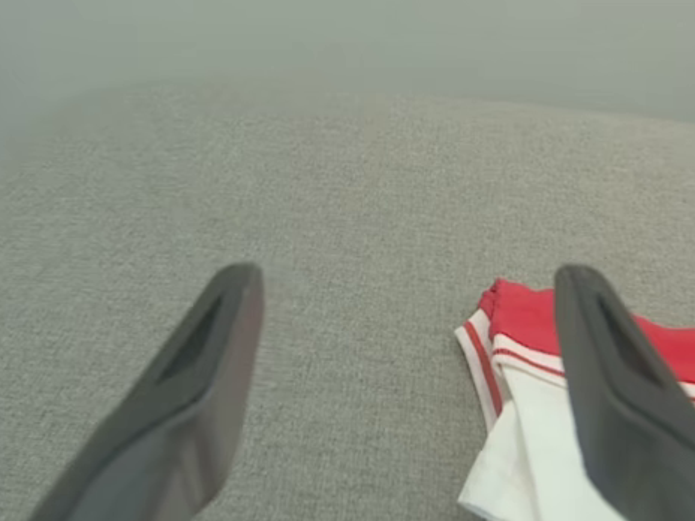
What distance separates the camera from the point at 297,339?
0.290m

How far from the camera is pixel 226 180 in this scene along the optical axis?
0.392 meters

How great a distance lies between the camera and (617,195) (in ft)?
1.266

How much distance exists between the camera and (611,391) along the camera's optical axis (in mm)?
80

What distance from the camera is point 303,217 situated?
1.180ft

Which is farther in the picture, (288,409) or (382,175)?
(382,175)

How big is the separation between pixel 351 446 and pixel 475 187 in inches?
7.25

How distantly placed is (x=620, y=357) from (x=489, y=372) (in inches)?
7.51

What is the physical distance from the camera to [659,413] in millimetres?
75

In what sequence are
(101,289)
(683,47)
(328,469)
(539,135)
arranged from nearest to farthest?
1. (328,469)
2. (101,289)
3. (539,135)
4. (683,47)

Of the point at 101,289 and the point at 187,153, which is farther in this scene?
the point at 187,153

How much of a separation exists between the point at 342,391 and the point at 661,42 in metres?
0.647

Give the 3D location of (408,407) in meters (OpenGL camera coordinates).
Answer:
(0.022, -0.053, -0.263)

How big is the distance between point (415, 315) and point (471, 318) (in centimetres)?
2.4

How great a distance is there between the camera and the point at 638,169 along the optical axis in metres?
0.414

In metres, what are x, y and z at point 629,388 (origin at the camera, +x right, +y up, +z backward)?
(0.031, -0.014, -0.079)

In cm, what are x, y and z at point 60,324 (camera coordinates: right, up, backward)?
(-11.6, -2.6, -30.0)

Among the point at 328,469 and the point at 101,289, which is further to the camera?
the point at 101,289

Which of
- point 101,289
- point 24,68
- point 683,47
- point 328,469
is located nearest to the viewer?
point 328,469

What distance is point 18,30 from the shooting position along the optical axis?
2.776 ft

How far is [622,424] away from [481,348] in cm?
20.3

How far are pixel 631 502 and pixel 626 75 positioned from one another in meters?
0.781

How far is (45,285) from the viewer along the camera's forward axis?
0.320 m
